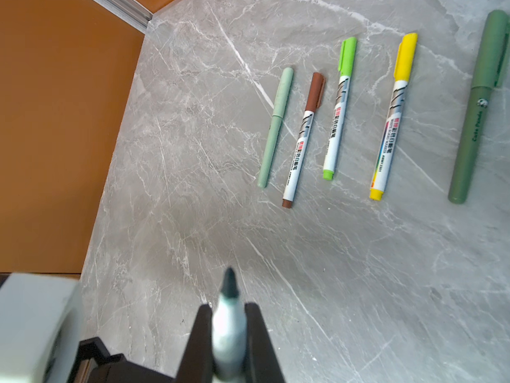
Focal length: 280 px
(1) How far is the light green pen at <338, 109> displaced vertically from the end effector's aim, in the end effector frame? Measure in mm.
Solution: 3 mm up
(2) How far must you still advance to be level with the dark green pen at <478, 109>?
A. 136 mm B. 250 mm
Solution: A
(3) How do I reposition the tool tip sideways and up or down so it's aimed at the dark green pen at <478, 109>?
A. 179 mm left, then 27 mm down B. 179 mm right, then 27 mm down C. 179 mm right, then 27 mm up D. 179 mm left, then 27 mm up
Solution: C
(4) How far is it, along the gripper's heading, from the fingertips to the yellow pen at <393, 118>?
A. 172 mm B. 90 mm C. 329 mm
Solution: A
(5) In a straight line, how far is the brown pen at <303, 141> from the fingertips?
A. 110 mm B. 76 mm C. 160 mm D. 231 mm
Solution: D
(6) gap between jaw tips and the white pen at <227, 334>?
A. 20 mm B. 10 mm
Solution: A
(7) Let me know the depth of the light green pen at <338, 109>.
A. 1160 mm B. 571 mm C. 139 mm D. 282 mm
Solution: D
(8) What planar move lines the claw up with the yellow pen at <393, 118>, no forward motion?
A. 139 mm left, then 9 mm up B. 139 mm right, then 9 mm up
Solution: B
